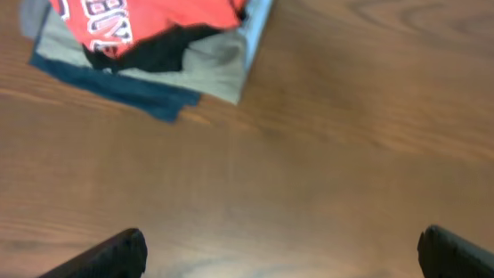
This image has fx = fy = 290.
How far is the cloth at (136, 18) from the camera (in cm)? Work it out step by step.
Real span ≈ 20.1 cm
Opposite edges: (61, 18), (238, 18)
Span in the image = 238 − 61 = 177 px
Depth = focal length × real span ÷ span in the image = 290 × 20.1 ÷ 177 = 32.9 cm
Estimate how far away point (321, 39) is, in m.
0.49
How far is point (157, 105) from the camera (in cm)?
42.4
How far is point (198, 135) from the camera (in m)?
0.43
